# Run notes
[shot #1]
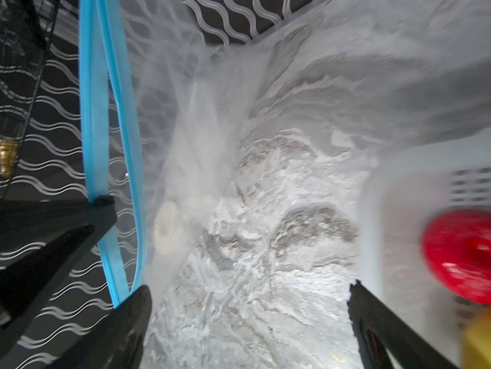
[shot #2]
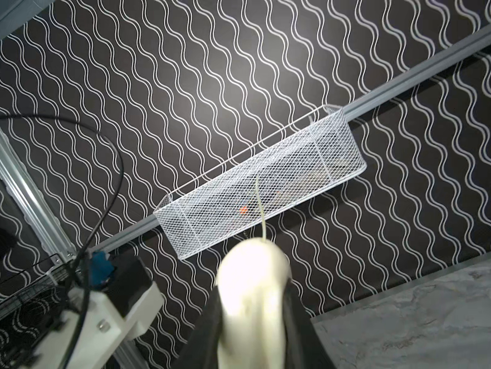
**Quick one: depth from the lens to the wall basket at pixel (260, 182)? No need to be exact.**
around 36 cm

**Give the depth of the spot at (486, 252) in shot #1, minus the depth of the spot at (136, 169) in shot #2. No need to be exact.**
-42 cm

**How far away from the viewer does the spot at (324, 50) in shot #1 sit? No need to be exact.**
around 30 cm

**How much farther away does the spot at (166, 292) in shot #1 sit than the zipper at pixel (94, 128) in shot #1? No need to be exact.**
around 36 cm

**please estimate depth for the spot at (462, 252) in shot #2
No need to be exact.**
around 46 cm

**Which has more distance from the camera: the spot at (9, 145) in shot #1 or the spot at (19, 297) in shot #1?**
the spot at (9, 145) in shot #1

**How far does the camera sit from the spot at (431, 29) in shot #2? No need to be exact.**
around 40 cm

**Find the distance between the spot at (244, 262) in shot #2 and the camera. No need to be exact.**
around 9 cm

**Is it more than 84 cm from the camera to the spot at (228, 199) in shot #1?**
no

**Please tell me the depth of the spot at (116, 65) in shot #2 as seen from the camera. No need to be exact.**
around 52 cm

